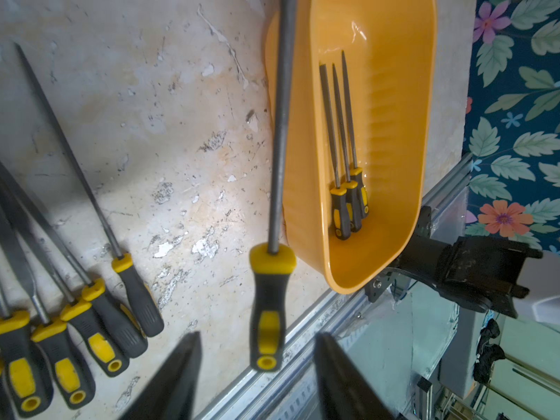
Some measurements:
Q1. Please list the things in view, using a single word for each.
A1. Files, bin, table, fabric, gripper

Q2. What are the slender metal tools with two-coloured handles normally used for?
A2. Filing and smoothing material

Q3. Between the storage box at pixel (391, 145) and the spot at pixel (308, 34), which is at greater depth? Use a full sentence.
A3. For the storage box at pixel (391, 145) versus the spot at pixel (308, 34), the deeper object is the storage box at pixel (391, 145).

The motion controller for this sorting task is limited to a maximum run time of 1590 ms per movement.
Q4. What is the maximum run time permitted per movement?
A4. 1590 ms

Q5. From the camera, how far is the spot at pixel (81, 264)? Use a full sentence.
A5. From the viewpoint of this photo, the spot at pixel (81, 264) is 5.6 inches away.

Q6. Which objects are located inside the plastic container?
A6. Three small tools with black and yellow handles are in the yellow-orange container.

